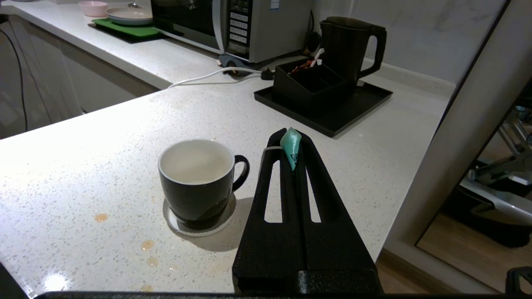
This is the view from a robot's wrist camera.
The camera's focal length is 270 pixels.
Moving the black cup only sideways to close the gap with the matte black kettle, does it go right or left?

right

Which edge of the image, right or left, should be trimmed inward to remove the matte black kettle while keeping the black cup?

right

Suppose you tipped the photo onto its side so its top edge faced right. Which of the matte black kettle or the black cup would sit nearer the left edge?

the black cup

Would a depth camera at this viewpoint give the black cup a lesser depth reading than the teal tag at column 291, row 138?

no

